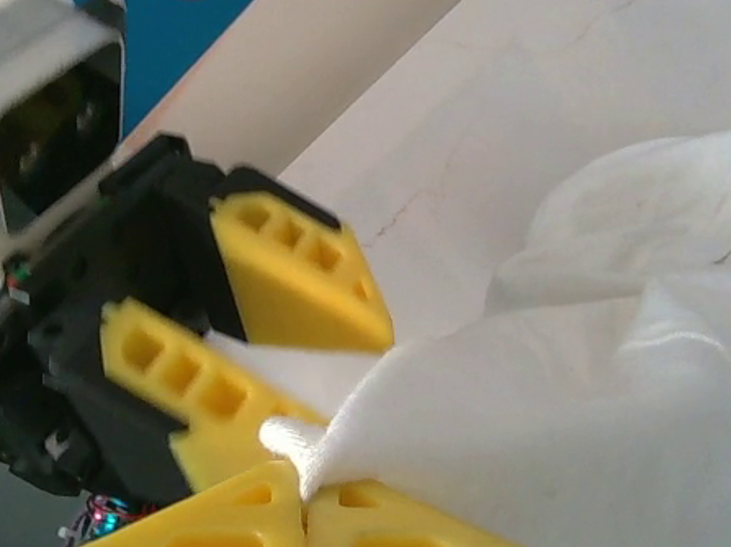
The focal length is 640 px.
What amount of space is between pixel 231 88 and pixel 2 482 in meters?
0.50

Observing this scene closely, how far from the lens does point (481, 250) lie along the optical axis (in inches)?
17.37

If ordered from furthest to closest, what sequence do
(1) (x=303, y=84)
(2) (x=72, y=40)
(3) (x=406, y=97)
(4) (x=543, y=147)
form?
(1) (x=303, y=84), (3) (x=406, y=97), (4) (x=543, y=147), (2) (x=72, y=40)

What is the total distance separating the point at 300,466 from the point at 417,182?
45.5cm

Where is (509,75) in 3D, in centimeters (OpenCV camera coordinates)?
(11.4, -15.9, 52.6)

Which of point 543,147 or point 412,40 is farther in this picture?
point 412,40

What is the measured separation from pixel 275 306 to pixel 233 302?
1.9 centimetres

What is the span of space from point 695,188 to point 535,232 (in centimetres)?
8.1

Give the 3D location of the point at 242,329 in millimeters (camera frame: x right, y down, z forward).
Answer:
(-41, 19, 214)

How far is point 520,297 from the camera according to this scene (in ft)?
1.17

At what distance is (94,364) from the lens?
0.479ft

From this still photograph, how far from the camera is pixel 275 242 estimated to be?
0.605 ft

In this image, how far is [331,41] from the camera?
0.69 meters

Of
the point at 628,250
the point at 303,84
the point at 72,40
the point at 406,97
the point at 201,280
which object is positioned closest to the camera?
the point at 72,40

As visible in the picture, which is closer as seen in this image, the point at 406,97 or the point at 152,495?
the point at 152,495

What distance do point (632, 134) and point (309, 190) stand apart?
304mm

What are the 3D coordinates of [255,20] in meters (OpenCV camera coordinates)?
(-0.114, -0.263, 0.653)

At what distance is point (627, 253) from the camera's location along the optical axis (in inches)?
13.01

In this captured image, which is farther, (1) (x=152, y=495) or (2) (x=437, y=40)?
(2) (x=437, y=40)

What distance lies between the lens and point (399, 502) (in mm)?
79

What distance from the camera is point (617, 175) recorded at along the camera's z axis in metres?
0.36

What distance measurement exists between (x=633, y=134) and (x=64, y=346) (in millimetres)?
373

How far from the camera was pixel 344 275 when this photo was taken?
0.604 feet
